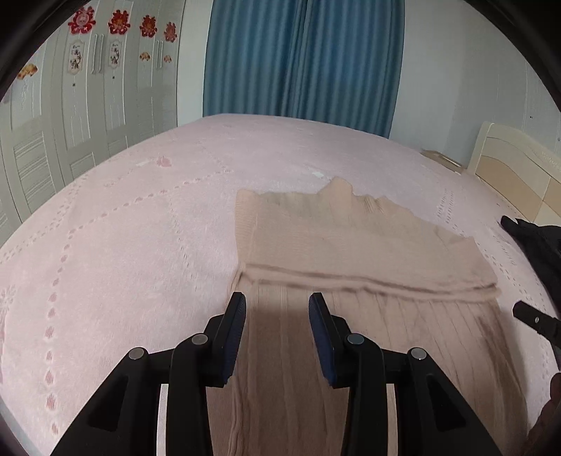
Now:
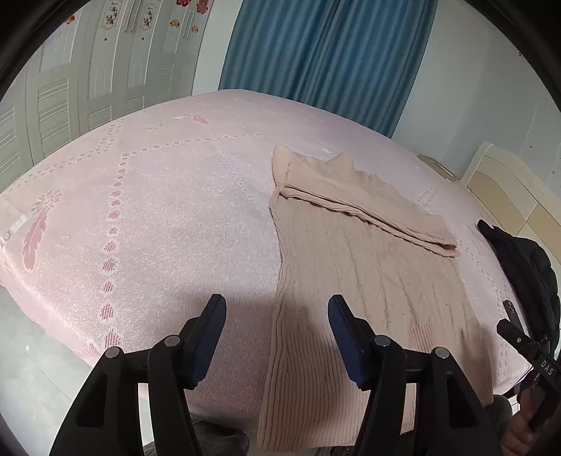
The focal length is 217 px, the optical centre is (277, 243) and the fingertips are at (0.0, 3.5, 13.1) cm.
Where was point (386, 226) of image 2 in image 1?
[408, 291]
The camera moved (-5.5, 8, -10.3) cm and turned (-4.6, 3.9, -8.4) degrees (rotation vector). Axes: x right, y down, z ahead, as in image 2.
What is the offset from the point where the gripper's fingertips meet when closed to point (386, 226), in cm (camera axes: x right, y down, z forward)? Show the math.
Same point in image 1: (408, 291)
Lens distortion: too large to triangulate
Depth by eye ≈ 30.7 cm
Right of the camera ≈ 17.2 cm
Down from the camera ≈ -2.7 cm
From the fingertips = (right, down, depth) - fingertips = (17.2, -2.7, 30.7) - (0.0, 3.5, 13.1) = (17.2, -6.2, 17.6) cm
Between the fingers? no
